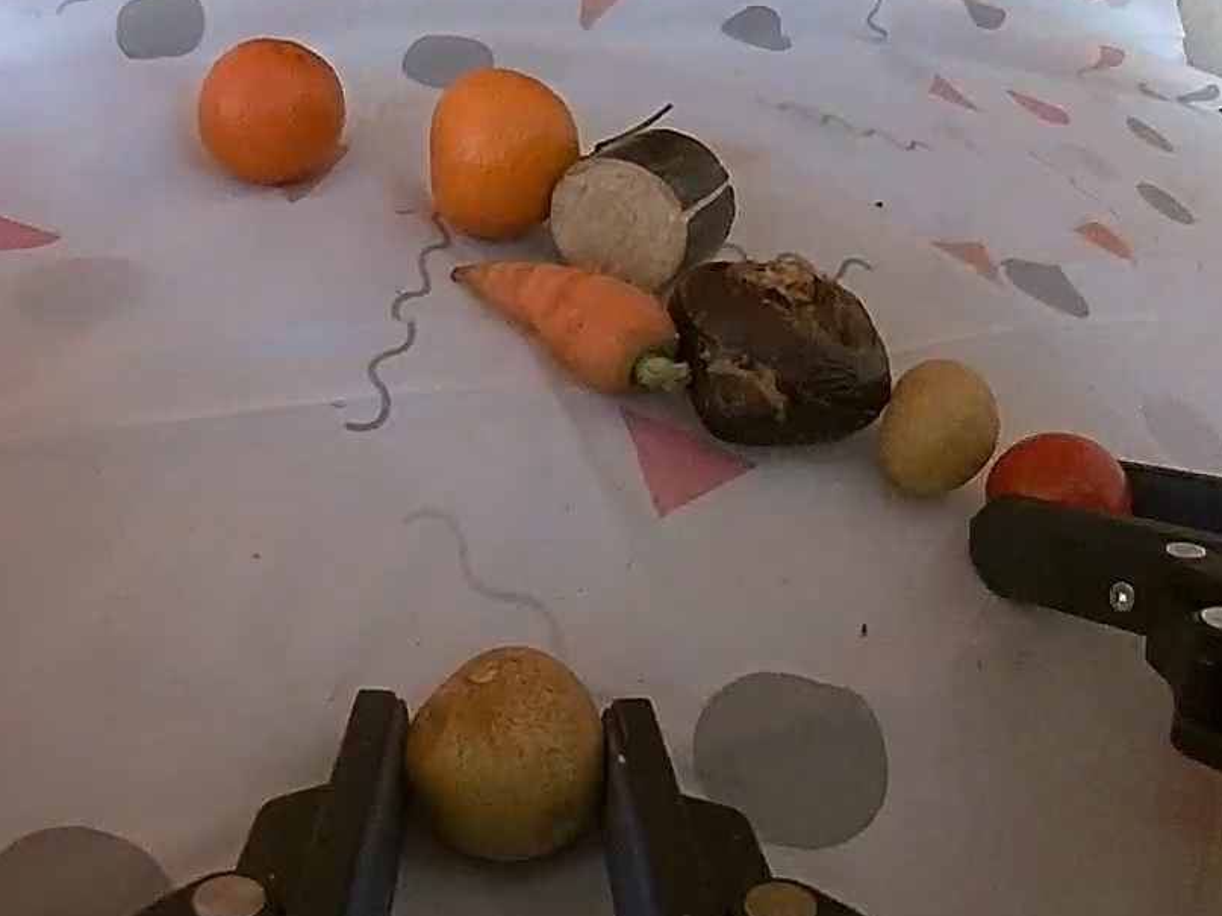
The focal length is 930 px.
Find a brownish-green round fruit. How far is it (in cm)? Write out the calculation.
Location: (508, 739)
Edge pixels: (460, 668), (559, 848)
Size in the image = √((559 - 460)² + (848 - 668)²) = 205 px
Physical size ≈ 2.5 cm
Distance from the camera = focal length × physical size / size in the image = 930 × 2.5 / 205 = 11.3 cm
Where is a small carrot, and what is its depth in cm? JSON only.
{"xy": [609, 330], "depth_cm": 17.1}
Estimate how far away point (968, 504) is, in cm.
16.8
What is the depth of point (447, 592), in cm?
14.2
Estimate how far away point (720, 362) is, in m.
0.166
